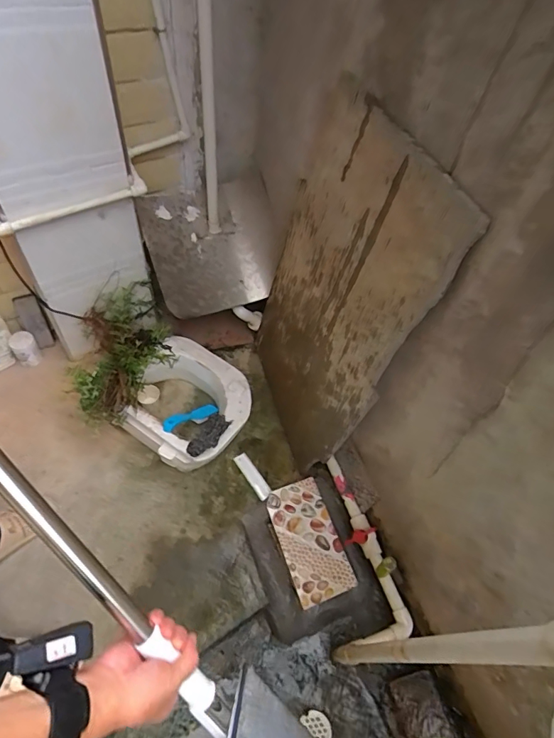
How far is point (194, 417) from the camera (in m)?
1.22
